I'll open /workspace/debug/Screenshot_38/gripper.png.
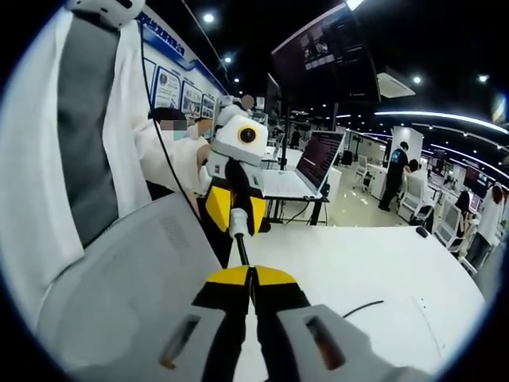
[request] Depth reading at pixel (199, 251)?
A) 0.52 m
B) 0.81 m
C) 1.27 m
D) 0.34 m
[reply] D
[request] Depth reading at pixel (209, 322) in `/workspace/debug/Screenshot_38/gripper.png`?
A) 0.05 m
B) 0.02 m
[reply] A
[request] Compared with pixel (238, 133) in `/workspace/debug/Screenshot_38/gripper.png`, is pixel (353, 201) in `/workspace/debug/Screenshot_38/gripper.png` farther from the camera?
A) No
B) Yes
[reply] B
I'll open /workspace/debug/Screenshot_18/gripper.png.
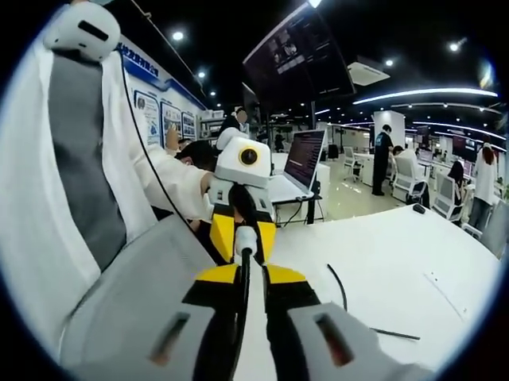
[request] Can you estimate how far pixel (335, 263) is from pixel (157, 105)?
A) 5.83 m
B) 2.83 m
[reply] B
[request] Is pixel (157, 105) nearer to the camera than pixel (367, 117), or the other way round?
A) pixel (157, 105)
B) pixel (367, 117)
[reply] A
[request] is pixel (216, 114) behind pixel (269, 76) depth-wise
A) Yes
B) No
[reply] A
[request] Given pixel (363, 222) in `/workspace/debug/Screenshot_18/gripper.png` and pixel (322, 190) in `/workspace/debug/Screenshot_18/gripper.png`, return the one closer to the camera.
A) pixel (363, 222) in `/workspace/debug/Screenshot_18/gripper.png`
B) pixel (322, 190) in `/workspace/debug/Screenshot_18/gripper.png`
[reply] A
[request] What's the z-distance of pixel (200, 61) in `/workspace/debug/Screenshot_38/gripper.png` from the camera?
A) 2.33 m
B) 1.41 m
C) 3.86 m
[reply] A
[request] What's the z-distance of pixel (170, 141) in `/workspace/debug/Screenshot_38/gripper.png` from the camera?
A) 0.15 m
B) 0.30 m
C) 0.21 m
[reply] B
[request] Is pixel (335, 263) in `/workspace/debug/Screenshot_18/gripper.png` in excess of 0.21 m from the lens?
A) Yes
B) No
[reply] A
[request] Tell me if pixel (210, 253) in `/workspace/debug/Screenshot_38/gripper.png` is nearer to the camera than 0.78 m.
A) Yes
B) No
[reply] A
